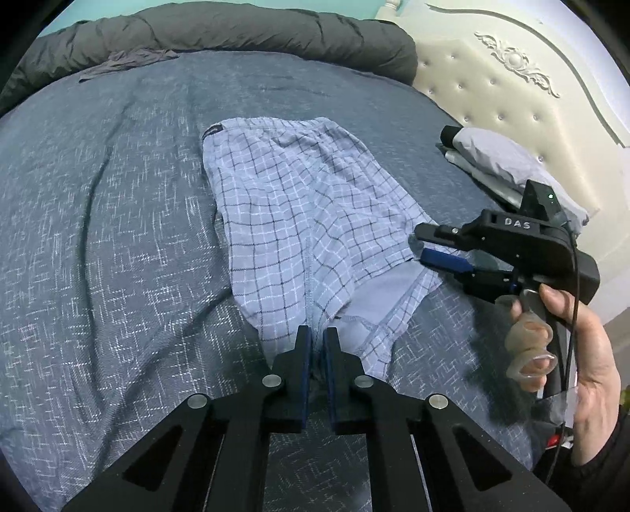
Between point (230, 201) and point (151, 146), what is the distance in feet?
0.45

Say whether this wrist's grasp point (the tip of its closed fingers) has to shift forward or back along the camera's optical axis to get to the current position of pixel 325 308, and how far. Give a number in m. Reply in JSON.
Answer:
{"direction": "forward", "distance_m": 0.023}

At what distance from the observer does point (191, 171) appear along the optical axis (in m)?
0.19

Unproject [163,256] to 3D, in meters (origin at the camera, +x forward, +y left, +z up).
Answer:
(0.143, 0.103, 0.010)

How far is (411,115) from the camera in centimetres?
52.2

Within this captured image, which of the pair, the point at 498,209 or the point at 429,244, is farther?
the point at 498,209

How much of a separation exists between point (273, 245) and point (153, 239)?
0.288 ft

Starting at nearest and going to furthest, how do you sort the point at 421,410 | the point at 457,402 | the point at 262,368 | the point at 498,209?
the point at 421,410, the point at 262,368, the point at 457,402, the point at 498,209

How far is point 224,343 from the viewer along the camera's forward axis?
135mm

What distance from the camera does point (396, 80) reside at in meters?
0.69

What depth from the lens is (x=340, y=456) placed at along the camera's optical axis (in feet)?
0.39

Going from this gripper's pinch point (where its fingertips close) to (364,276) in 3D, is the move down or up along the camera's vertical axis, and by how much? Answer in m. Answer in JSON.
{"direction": "up", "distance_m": 0.031}

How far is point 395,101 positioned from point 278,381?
2.472 ft

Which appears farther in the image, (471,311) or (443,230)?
(471,311)

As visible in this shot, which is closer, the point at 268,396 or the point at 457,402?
the point at 268,396

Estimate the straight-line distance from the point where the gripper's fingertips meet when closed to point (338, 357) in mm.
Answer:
37

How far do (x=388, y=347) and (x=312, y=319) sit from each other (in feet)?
0.20

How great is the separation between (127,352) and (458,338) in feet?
0.85

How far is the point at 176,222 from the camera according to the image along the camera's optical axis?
15.8 cm

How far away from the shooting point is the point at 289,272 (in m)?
0.15

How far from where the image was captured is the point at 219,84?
305 millimetres

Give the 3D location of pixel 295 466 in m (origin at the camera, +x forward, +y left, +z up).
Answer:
(0.108, 0.012, -0.111)

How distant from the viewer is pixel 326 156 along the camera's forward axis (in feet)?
0.77

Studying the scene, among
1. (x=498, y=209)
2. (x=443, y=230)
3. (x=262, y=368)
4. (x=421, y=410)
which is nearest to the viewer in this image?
(x=421, y=410)

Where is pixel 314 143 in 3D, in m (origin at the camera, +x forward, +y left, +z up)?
(0.232, 0.001, 0.133)

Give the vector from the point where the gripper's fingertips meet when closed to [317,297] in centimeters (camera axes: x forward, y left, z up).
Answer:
(2.5, -0.1, 1.8)

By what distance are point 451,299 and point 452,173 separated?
0.990 ft
